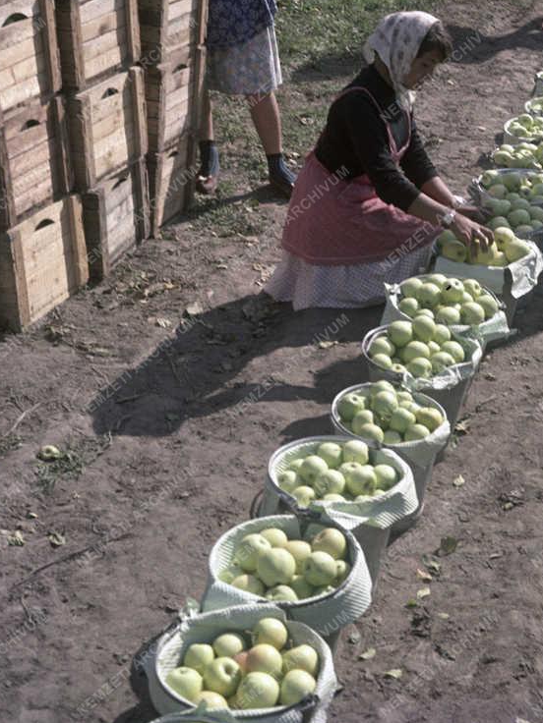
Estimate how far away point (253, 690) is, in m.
3.090
